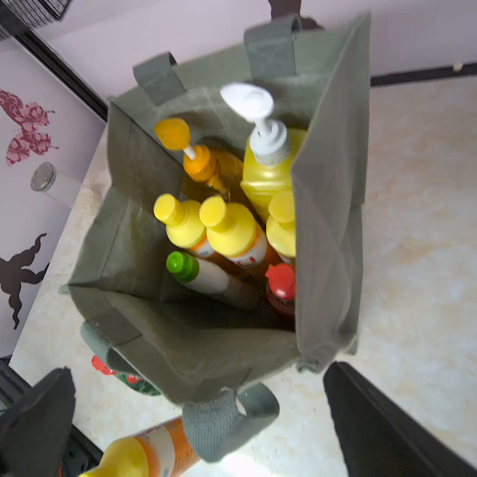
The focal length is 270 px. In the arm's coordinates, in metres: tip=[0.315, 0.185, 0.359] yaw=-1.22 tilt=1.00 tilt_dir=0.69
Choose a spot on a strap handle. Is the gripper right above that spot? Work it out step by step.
Strap handle: at (219, 429)
Spot straight below the gripper: (261, 377)
Offset right in the picture ≈ -0.021 m
Offset up in the picture ≈ -0.023 m
Picture right, in the arm's axes = (cos(yaw), sin(yaw)) = (cos(-1.22), sin(-1.22)) = (0.344, -0.939)
Picture up, in the arm's axes = (-sin(yaw), cos(yaw)) = (0.939, 0.344)
Move = offset right · picture right + offset up · picture up = -0.021 · (0.344, -0.939) + (-0.023) · (0.939, 0.344) = (-0.029, 0.012) m
Goal = tip + move = (0.315, 0.185) + (-0.029, 0.012) = (0.286, 0.197) m
Distance to move = √((-0.029)² + 0.012²) = 0.031 m
Lined up (within 0.02 m)? 0.031 ≥ 0.02, so no
